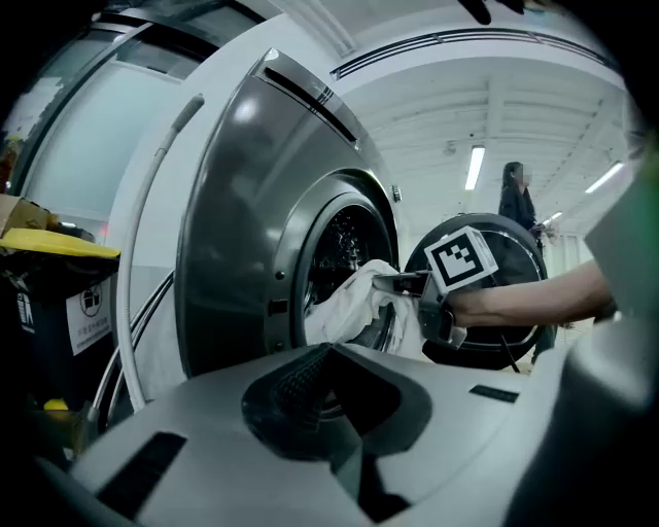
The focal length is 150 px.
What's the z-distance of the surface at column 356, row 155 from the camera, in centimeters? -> roughly 23 cm
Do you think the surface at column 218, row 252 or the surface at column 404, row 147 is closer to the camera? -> the surface at column 218, row 252
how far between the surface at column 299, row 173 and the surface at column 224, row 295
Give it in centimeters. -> roughly 14 cm
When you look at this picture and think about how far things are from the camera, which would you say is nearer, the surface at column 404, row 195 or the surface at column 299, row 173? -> the surface at column 299, row 173
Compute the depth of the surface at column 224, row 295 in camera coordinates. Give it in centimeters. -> roughly 10 cm
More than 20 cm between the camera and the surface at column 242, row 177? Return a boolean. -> false
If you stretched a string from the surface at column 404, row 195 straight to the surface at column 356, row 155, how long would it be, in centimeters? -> roughly 430 cm
